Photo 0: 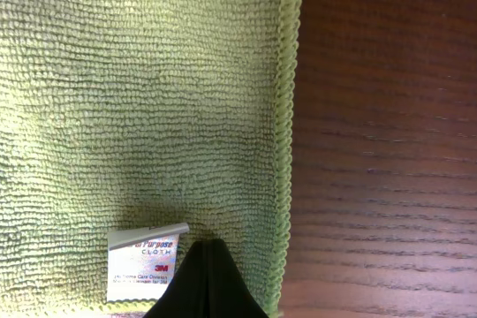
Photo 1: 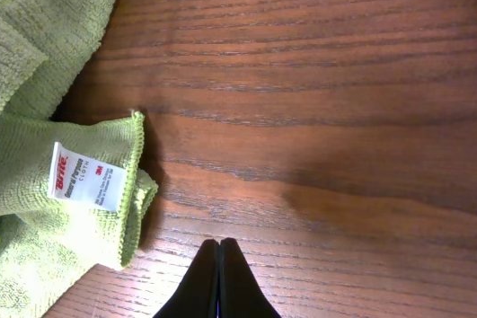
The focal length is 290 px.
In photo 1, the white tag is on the left.
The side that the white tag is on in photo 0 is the left.
